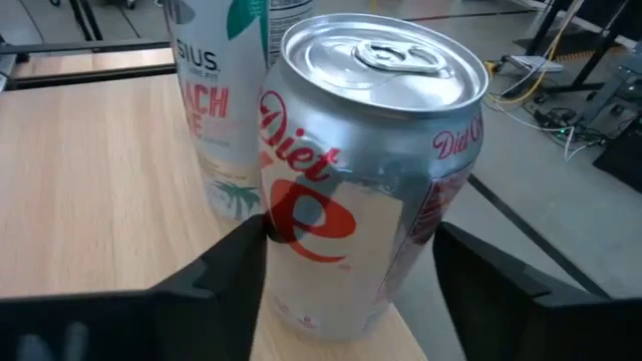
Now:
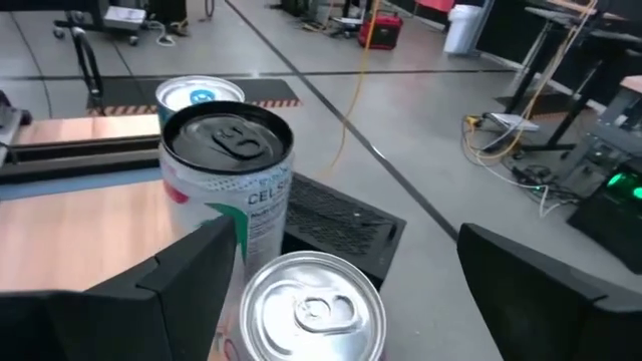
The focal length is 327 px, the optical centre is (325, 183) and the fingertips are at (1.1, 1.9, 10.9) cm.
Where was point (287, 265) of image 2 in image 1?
[337, 31]
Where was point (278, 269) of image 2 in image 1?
[326, 33]
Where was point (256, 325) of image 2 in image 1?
[305, 63]
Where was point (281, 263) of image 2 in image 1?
[328, 28]
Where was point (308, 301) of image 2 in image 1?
[373, 48]
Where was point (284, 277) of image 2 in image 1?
[336, 37]
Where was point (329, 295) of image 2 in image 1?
[402, 46]
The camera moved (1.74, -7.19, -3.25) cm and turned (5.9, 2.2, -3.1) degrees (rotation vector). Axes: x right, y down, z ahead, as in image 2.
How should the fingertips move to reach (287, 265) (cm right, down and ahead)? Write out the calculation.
In image 1: (337, 31)
Lens distortion: small
With the camera's turn undone = (337, 31) rotated by (-5.9, -2.2, 3.1) degrees = (331, 71)
Disparity in y = 71 - 265 = -194 px
Pixels from centre = 71 - 183 = -112 px
Depth = (focal length * move down - pixels from centre * move ahead) / disparity = (327 * (-7.19) - (-112) * (-3.25)) / (-194) = (-2351.13 - 364) / (-194) = -2715.13 / (-194) = 14.0 cm
Right of the camera = (x - centre x) * depth / focal length = (287 - 325) * 14.0 / 327 = -1.6 cm
Down from the camera = (y - centre y) * depth / focal length = (265 - 183) * 14.0 / 327 = 3.5 cm
From the fingertips = (right, down, depth) - fingertips = (-1.6, 3.5, 14.0) - (1.1, 1.9, 10.9) = (-2.7, 1.6, 3.1) cm
Between the fingers? no
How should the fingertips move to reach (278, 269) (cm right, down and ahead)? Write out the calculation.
In image 1: (326, 33)
Lens distortion: small
With the camera's turn undone = (326, 33) rotated by (-5.9, -2.2, 3.1) degrees = (321, 72)
Disparity in y = 72 - 269 = -197 px
Pixels from centre = 72 - 183 = -111 px
Depth = (focal length * move down - pixels from centre * move ahead) / disparity = (327 * (-7.19) - (-111) * (-3.25)) / (-197) = (-2351.13 - 360.75) / (-197) = -2711.88 / (-197) = 13.8 cm
Right of the camera = (x - centre x) * depth / focal length = (278 - 325) * 13.8 / 327 = -2.0 cm
Down from the camera = (y - centre y) * depth / focal length = (269 - 183) * 13.8 / 327 = 3.6 cm
From the fingertips = (right, down, depth) - fingertips = (-2.0, 3.6, 13.8) - (1.1, 1.9, 10.9) = (-3.1, 1.7, 2.9) cm
Between the fingers? no
